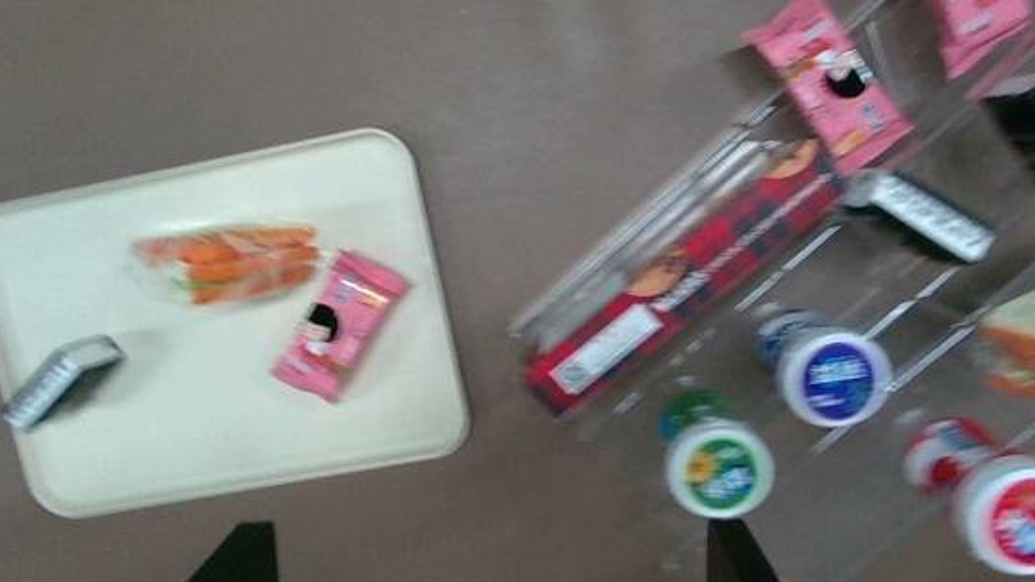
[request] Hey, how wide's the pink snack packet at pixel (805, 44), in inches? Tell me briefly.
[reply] It measures about 2.1 in.
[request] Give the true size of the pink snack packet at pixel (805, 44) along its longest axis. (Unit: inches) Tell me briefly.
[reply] I'd say 4.6 in.
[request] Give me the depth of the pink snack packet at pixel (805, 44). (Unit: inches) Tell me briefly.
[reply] It's 18.9 in away.
